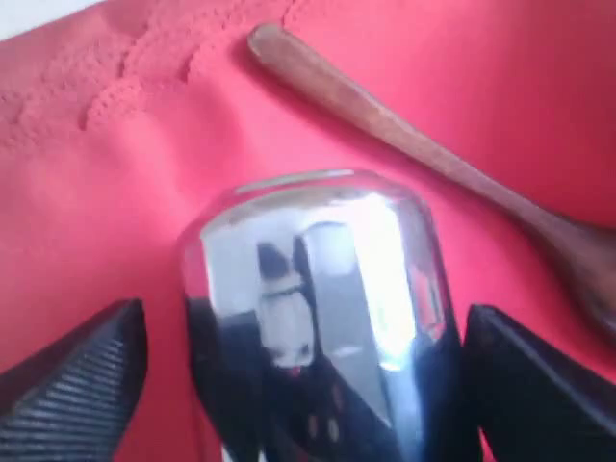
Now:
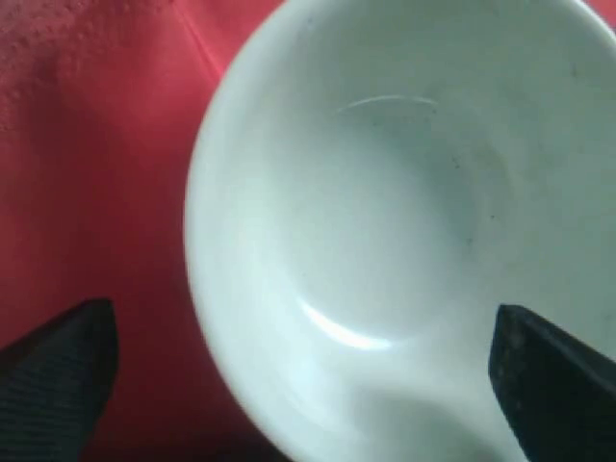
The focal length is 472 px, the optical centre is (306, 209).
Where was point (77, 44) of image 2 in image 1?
out of view
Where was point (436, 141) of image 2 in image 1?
out of view
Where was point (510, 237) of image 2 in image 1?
out of view
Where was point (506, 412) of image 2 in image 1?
on the gripper
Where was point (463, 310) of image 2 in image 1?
out of view
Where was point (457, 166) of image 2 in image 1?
out of view
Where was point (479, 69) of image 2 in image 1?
out of view
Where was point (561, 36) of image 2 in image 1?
out of view
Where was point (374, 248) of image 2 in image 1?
out of view
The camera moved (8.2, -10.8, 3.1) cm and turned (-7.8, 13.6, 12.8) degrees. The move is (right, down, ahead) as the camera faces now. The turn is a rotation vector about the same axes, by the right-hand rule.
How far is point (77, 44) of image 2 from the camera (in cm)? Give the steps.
Same point in image 1: out of view, so can't triangulate
Depth by eye ≈ 12.6 cm
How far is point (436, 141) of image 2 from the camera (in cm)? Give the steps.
Same point in image 1: out of view, so can't triangulate
Depth by eye ≈ 15.2 cm
